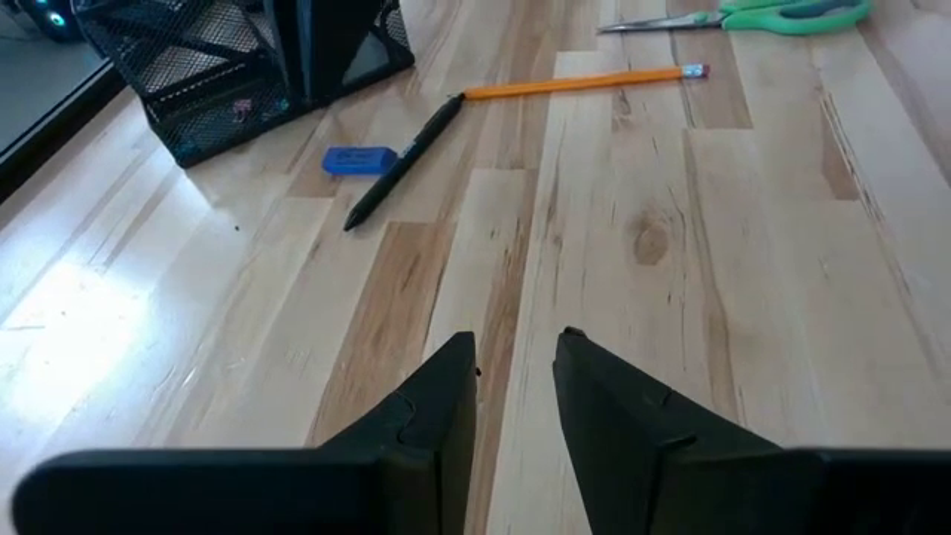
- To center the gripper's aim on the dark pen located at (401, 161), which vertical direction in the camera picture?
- Up.
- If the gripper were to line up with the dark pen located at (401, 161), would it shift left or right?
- Left.
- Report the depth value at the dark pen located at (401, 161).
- Roughly 31.6 centimeters.
